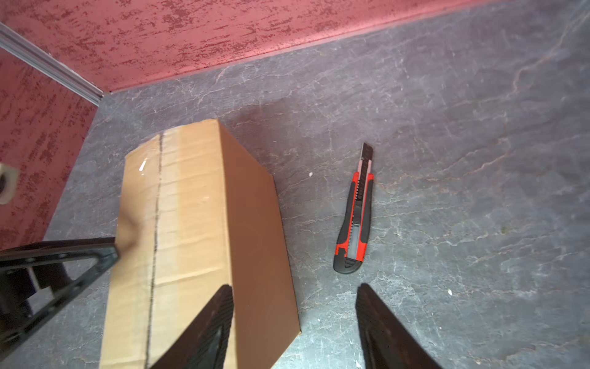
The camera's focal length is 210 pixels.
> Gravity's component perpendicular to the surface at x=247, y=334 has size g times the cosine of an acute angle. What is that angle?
90 degrees.
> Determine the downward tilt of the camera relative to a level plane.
65 degrees.
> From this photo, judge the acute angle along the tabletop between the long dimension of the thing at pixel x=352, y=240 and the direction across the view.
72 degrees.
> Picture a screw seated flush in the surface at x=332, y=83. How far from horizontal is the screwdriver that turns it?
90 degrees.
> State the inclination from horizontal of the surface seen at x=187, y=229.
9 degrees.
